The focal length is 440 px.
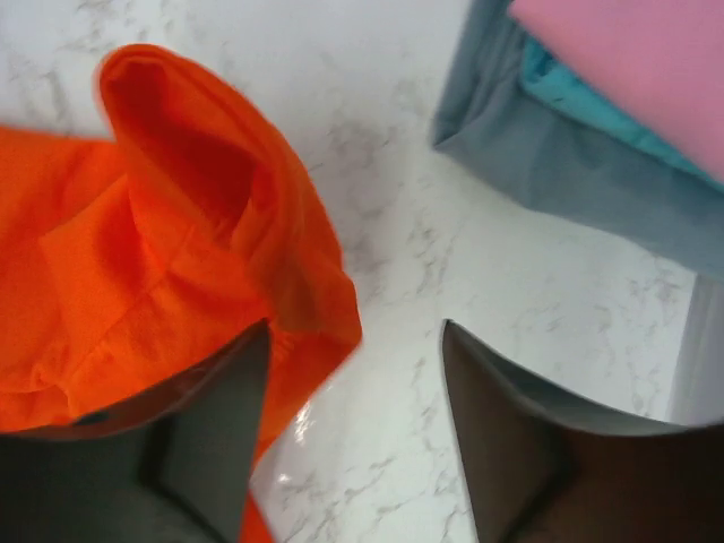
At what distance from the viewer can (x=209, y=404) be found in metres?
0.092

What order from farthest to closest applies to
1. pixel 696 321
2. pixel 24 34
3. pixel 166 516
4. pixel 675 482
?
pixel 696 321 > pixel 24 34 > pixel 166 516 > pixel 675 482

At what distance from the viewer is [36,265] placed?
0.763 feet

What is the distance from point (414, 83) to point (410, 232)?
94 millimetres

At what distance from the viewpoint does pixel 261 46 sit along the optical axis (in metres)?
0.261

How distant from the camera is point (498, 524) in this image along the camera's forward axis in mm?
92

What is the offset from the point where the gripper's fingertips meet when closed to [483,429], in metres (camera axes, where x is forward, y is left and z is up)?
(-0.047, -0.031, -0.016)

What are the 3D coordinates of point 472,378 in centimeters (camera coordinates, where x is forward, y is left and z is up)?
(11.2, -2.8, -2.7)

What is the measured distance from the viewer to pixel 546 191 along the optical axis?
26.3cm

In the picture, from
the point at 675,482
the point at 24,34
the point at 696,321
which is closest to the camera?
the point at 675,482

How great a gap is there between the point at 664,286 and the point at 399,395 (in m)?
0.211

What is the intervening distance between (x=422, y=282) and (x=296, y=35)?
170 millimetres

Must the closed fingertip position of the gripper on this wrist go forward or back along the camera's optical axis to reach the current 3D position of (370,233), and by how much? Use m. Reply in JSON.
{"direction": "forward", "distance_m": 0.133}

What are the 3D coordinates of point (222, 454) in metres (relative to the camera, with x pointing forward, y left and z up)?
(0.099, 0.031, -0.041)

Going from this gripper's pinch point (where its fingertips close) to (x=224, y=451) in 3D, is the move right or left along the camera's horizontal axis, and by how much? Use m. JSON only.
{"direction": "left", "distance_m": 0.029}

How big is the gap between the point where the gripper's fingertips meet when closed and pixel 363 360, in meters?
0.144

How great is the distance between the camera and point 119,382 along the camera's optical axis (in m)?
0.223

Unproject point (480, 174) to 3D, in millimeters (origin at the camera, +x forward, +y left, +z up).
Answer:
(267, -73, 59)

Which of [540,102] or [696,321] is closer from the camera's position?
[540,102]

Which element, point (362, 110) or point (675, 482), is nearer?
point (675, 482)

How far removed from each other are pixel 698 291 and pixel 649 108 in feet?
0.621

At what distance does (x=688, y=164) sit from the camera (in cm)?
24.6

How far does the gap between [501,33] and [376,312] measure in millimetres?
189

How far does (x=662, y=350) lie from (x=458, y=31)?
10.66 inches

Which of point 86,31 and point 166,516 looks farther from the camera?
point 86,31

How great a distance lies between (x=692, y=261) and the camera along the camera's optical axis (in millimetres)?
283

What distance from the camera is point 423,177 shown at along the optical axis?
0.284 m
